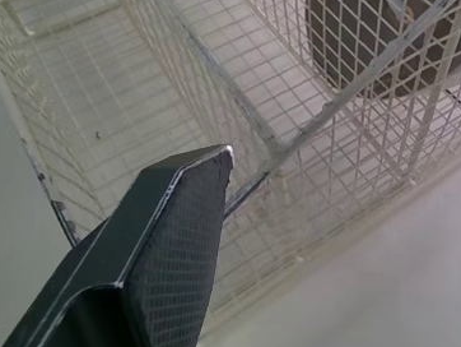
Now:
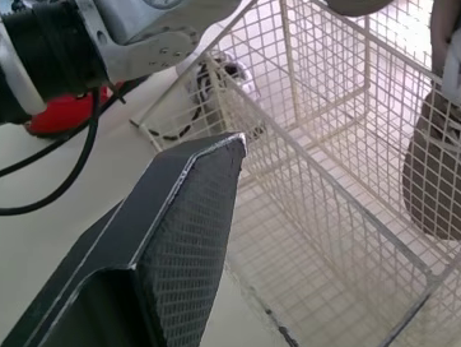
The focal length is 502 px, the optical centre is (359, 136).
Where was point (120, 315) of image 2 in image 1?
on the gripper
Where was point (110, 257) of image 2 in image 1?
on the gripper
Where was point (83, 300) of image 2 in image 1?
on the gripper
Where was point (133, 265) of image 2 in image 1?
on the gripper
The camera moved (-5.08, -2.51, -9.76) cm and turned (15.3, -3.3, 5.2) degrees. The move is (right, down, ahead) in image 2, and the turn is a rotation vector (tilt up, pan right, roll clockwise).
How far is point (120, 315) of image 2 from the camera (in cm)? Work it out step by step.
Match in image 1: it moves with the camera, so can't triangulate
Depth by eye ≈ 6.2 cm
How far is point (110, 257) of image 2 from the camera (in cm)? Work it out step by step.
Match in image 1: it moves with the camera, so can't triangulate
Depth by eye ≈ 6.0 cm
